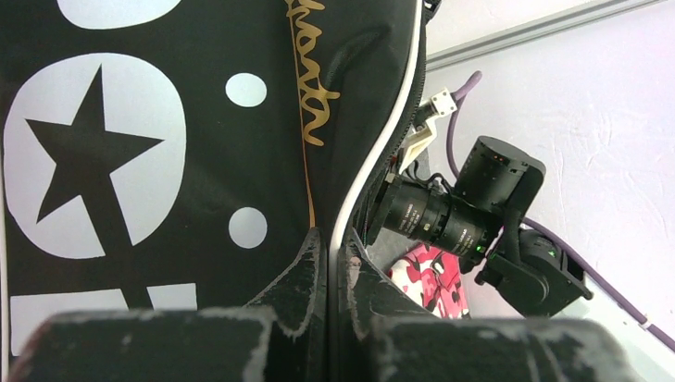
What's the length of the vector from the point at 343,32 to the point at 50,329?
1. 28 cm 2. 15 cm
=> 2. 15 cm
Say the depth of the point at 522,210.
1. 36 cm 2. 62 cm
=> 1. 36 cm
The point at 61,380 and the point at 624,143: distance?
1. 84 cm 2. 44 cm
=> 1. 84 cm
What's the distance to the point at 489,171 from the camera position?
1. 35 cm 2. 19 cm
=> 1. 35 cm
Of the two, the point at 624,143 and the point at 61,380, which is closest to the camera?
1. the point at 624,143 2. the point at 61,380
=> 2. the point at 61,380
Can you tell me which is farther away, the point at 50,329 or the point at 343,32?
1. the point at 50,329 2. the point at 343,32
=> 2. the point at 343,32
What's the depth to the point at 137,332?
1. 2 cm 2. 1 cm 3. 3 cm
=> 3. 3 cm
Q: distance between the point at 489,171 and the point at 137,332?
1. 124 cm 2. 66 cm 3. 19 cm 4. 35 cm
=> 4. 35 cm
